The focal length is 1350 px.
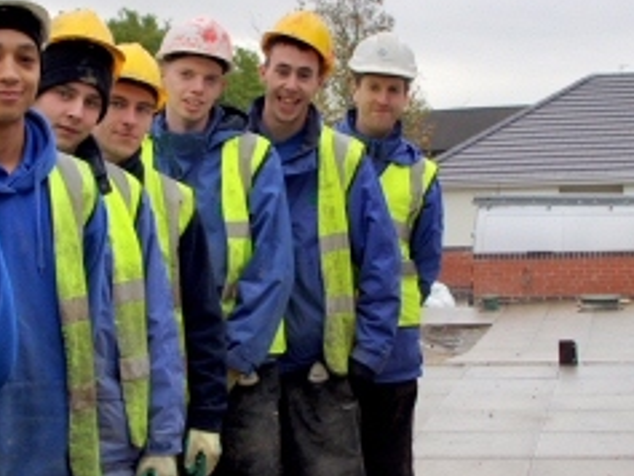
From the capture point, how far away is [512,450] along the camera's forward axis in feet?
27.6

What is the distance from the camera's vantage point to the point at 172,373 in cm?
348

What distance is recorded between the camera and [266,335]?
410cm

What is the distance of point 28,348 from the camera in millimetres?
3010

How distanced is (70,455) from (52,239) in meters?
0.50

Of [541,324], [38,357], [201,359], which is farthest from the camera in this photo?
[541,324]

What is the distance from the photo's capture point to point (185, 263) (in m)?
3.79

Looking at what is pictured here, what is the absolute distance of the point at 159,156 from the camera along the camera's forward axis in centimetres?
425

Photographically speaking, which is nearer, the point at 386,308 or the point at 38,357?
the point at 38,357

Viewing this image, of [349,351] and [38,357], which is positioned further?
[349,351]

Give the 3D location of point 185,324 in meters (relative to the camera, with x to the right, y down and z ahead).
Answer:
(-0.37, 0.24, 3.77)

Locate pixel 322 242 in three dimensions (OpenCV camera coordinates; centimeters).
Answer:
(2, 1, 445)

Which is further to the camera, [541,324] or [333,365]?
[541,324]

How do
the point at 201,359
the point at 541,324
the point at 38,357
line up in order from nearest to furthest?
the point at 38,357
the point at 201,359
the point at 541,324

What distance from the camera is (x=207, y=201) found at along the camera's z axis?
420 centimetres

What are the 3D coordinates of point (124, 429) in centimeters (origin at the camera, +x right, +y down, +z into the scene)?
(-48, 47, 330)

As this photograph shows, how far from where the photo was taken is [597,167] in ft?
113

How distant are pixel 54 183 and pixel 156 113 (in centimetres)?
121

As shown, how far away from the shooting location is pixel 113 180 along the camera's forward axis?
3.48 metres

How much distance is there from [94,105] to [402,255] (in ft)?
5.10

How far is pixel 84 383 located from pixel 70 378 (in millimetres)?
34

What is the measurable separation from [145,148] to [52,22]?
88 cm

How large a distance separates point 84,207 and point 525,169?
32.4m
